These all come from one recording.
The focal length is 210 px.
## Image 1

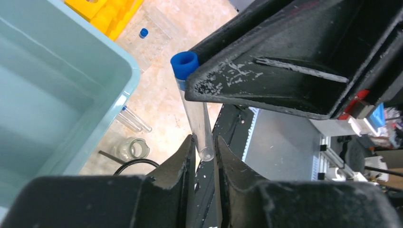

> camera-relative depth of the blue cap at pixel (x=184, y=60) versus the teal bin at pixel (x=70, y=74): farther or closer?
closer
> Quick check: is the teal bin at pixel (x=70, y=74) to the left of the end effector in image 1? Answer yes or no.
yes
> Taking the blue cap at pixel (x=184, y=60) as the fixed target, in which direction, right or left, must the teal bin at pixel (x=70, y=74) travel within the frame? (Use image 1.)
right
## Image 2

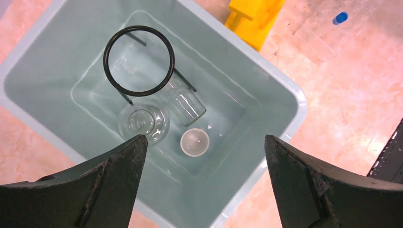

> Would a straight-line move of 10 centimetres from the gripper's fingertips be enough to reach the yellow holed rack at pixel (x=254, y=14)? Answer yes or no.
no
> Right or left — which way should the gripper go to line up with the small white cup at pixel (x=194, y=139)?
left
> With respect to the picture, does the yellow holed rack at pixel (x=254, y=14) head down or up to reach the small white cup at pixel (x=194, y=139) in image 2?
down
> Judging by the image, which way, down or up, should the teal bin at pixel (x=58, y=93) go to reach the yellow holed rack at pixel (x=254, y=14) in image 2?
up
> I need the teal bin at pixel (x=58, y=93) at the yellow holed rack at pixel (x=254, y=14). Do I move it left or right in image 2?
right
